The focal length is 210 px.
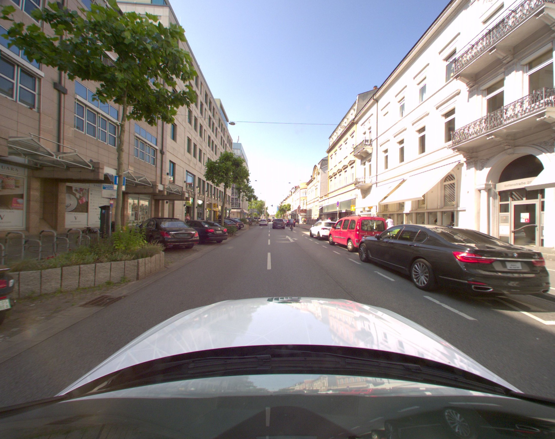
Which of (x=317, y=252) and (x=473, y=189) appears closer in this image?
(x=317, y=252)

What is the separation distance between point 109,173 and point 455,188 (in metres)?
20.4

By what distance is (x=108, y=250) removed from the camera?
5.38 m

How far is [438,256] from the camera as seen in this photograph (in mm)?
4325

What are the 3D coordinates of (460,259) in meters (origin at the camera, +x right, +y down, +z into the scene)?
(3.37, 0.77, 3.90)

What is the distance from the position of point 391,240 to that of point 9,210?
16697 millimetres

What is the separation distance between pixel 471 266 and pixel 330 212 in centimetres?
3174

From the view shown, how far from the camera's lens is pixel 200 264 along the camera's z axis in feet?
23.5

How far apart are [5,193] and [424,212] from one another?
959 inches

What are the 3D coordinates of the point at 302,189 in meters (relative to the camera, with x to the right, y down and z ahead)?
(7.90, -10.56, 77.90)

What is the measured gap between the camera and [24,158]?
897 cm

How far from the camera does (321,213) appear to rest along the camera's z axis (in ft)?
135

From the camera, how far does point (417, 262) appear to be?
192 inches

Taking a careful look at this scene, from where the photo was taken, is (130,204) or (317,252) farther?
(130,204)

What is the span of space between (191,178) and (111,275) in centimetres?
3050

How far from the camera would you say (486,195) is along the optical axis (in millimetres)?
10868

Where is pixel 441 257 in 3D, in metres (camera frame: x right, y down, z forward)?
(3.28, 0.80, 4.25)

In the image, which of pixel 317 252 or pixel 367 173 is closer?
pixel 317 252

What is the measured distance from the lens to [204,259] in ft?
26.3

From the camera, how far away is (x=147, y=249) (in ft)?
19.3

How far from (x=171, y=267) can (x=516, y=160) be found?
16.0 meters

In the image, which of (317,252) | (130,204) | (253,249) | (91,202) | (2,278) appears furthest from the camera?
(130,204)

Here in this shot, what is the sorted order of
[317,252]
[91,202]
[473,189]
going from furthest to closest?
[91,202] > [473,189] > [317,252]
